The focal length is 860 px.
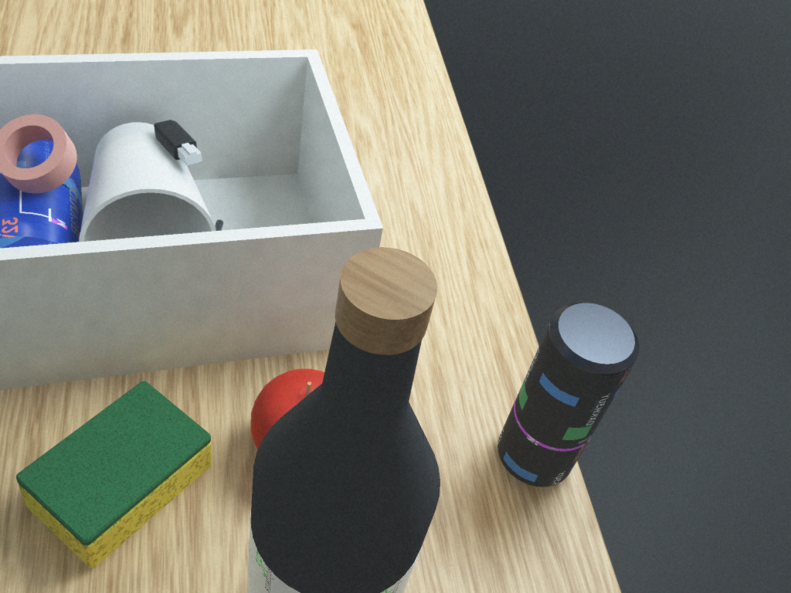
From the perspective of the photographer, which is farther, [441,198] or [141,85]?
[441,198]

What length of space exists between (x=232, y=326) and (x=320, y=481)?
28.3 cm

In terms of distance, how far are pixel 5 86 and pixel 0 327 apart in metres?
0.195

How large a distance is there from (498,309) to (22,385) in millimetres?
349

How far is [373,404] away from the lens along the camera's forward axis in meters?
0.283

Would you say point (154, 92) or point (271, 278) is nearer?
point (271, 278)

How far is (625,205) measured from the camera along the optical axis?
7.141 feet

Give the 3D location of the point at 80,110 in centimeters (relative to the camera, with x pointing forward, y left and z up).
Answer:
(63.8, 23.5, 13.9)

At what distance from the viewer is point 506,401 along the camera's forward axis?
24.26 inches

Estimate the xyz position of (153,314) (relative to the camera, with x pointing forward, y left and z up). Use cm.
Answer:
(54.5, 15.4, -1.2)

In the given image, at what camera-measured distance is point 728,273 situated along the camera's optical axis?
6.768 ft

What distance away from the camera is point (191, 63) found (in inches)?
24.96

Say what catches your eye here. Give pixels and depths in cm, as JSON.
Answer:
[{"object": "can", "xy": [566, 392], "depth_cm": 49.4}]

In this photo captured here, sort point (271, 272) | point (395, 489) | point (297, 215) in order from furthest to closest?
1. point (297, 215)
2. point (271, 272)
3. point (395, 489)

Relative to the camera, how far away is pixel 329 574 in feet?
1.080

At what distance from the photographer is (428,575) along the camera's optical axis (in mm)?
519

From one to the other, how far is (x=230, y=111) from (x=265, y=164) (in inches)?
2.51

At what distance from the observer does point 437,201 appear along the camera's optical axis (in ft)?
2.463
